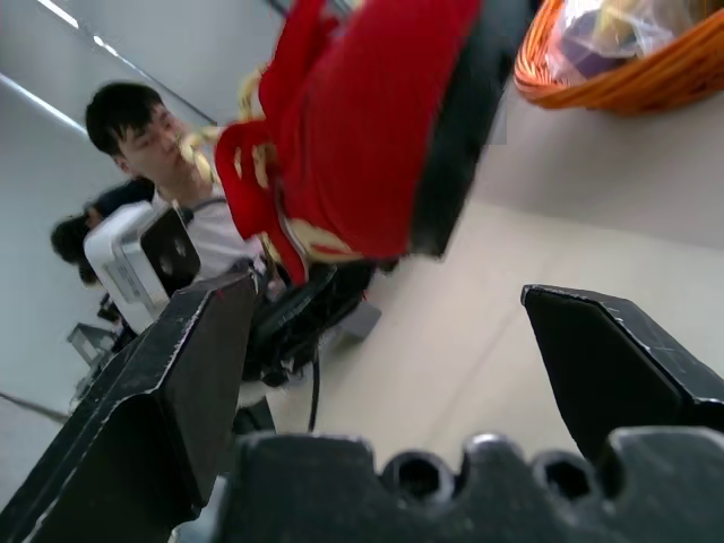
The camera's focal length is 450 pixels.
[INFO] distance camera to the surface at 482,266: 42.4 centimetres
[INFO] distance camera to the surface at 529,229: 39.8 centimetres
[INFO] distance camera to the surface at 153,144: 91.6 centimetres
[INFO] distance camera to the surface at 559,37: 38.3 centimetres
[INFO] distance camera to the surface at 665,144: 32.4 centimetres
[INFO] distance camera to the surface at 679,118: 32.3 centimetres
